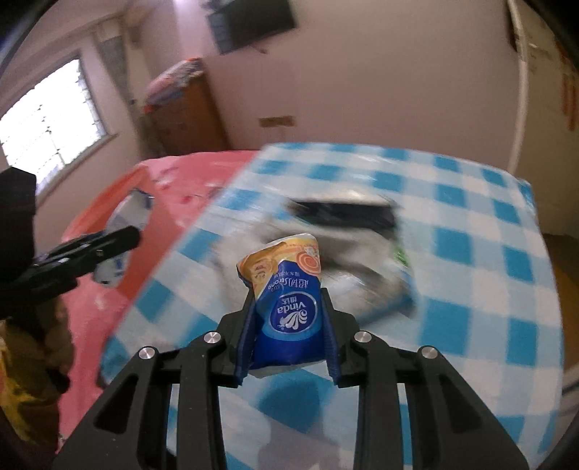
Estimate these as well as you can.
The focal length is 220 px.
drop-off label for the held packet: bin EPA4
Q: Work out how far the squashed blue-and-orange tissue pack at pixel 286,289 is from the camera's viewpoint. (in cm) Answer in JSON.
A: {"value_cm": 10.9}
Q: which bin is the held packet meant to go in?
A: bin EPA4
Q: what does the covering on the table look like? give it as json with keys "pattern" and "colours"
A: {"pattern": "checked", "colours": ["blue", "white"]}
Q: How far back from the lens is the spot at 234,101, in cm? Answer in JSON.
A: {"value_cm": 166.7}
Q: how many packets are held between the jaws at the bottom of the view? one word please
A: one
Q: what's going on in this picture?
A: a black gripper is holding a crumpled blue and orange packet above a table with a checked cloth, with some blurry items behind it and another gripper off to the left.
